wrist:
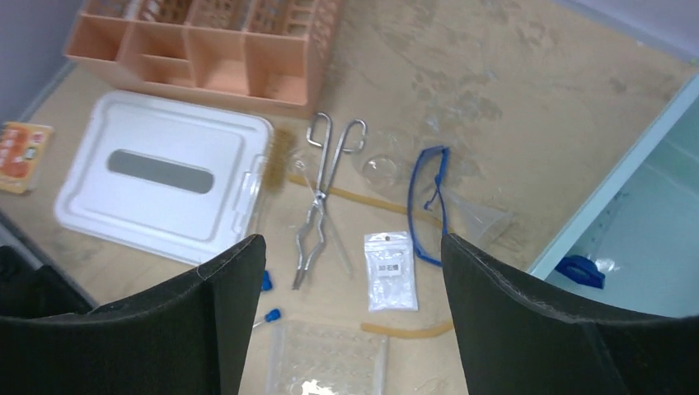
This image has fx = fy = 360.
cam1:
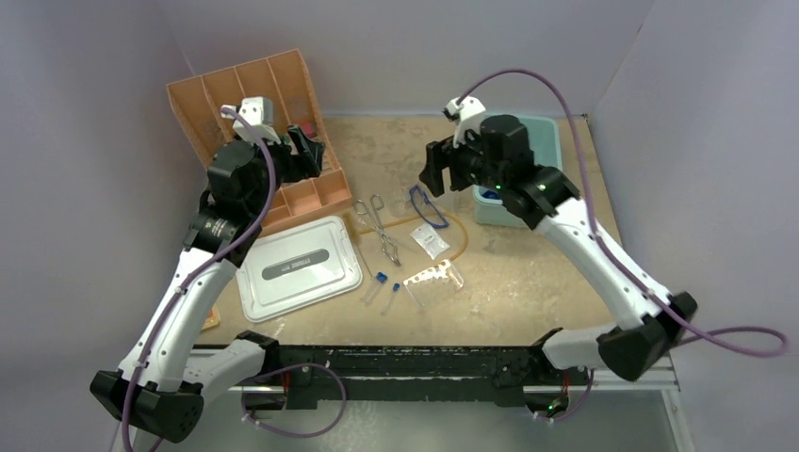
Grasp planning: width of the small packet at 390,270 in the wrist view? around 5.7 cm
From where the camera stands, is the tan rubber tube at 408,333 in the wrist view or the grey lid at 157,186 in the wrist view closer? the tan rubber tube
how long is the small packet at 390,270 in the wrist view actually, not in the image around 9.3 cm
